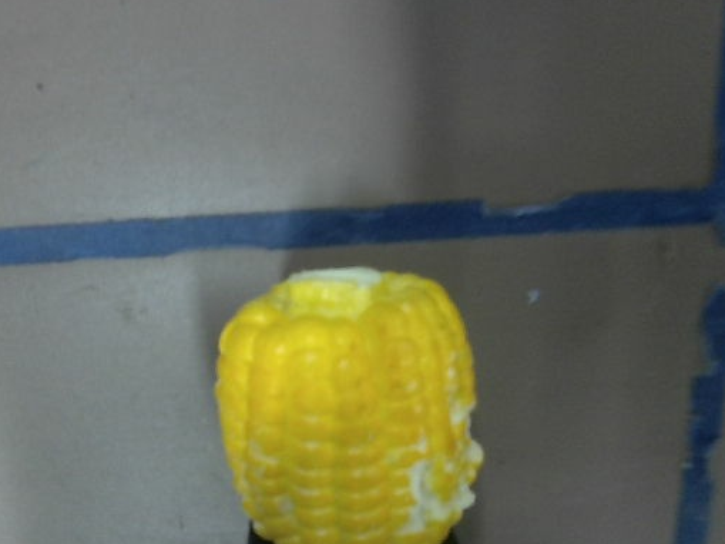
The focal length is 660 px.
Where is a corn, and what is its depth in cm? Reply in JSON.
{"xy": [348, 399], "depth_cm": 12.1}
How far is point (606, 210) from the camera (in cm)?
19.2
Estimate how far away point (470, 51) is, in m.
0.183
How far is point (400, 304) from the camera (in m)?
0.130
